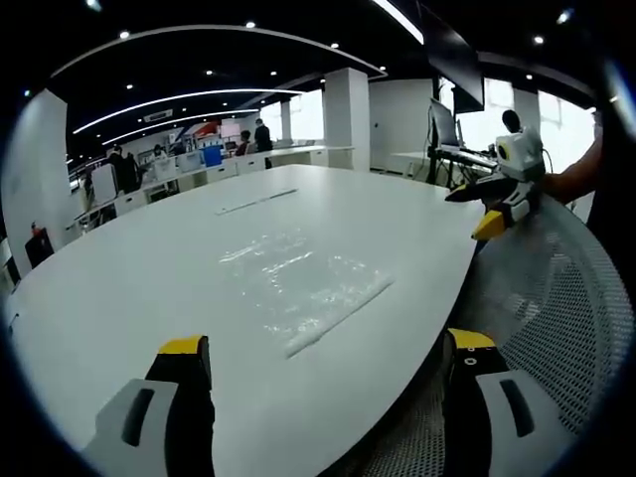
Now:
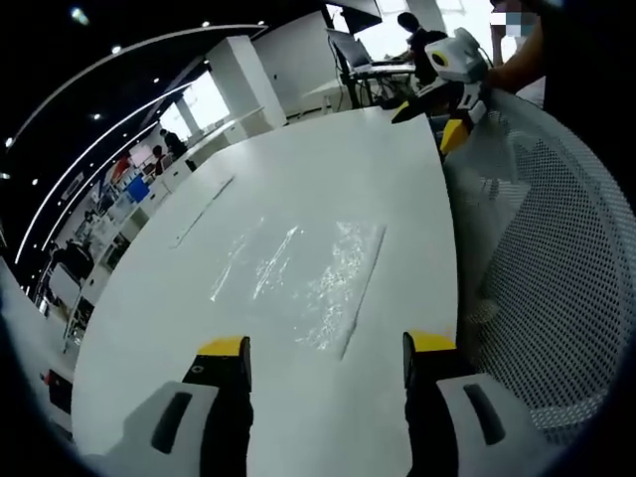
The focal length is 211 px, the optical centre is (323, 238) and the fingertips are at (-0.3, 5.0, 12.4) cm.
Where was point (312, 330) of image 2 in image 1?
[281, 326]
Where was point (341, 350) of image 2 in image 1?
[293, 351]
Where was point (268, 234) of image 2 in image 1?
[293, 243]
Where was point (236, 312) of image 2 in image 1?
[228, 287]
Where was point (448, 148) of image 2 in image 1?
[482, 236]
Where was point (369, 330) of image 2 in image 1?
[330, 347]
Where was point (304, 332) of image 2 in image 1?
[275, 324]
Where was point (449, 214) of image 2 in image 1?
[456, 293]
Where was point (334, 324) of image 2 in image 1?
[302, 330]
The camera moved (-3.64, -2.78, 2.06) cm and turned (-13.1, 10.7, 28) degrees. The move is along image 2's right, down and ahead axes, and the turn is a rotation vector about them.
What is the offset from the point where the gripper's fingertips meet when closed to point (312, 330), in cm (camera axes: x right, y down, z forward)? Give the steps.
Match in image 1: (281, 326)
Lens distortion: small
Without the rotation = (281, 326) rotated by (13.1, -10.7, -28) degrees = (279, 295)
Disparity in y = 295 - 330 = -35 px
Pixels from centre = 295 - 238 = 57 px
Depth = (focal length × move down - pixels from centre × move ahead) / disparity = (211 × (-2.78) - 57 × 2.06) / (-35) = (-586.58 - 117.42) / (-35) = -704 / (-35) = 20.1 cm
Right of the camera ≈ -1.1 cm
Down from the camera ≈ 9.3 cm
From the fingertips = (right, down, depth) - fingertips = (-1.1, 9.3, 20.1) - (-0.3, 5.0, 12.4) = (-0.8, 4.3, 7.7) cm
If I closed now, would that point be between the fingertips? no
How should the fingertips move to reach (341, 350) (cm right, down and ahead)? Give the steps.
Match in image 1: (293, 351)
Lens distortion: significant, but it mostly cancels in the depth
Without the rotation = (293, 351) rotated by (13.1, -10.7, -28) degrees = (300, 308)
Disparity in y = 308 - 350 = -42 px
Pixels from centre = 308 - 238 = 70 px
Depth = (focal length × move down - pixels from centre × move ahead) / disparity = (211 × (-2.78) - 70 × 2.06) / (-42) = (-586.58 - 144.2) / (-42) = -730.78 / (-42) = 17.4 cm
Right of the camera ≈ 1.7 cm
Down from the camera ≈ 10.2 cm
From the fingertips = (right, down, depth) - fingertips = (1.7, 10.2, 17.4) - (-0.3, 5.0, 12.4) = (2.0, 5.2, 5.0) cm
If I closed now, would that point be between the fingertips? no
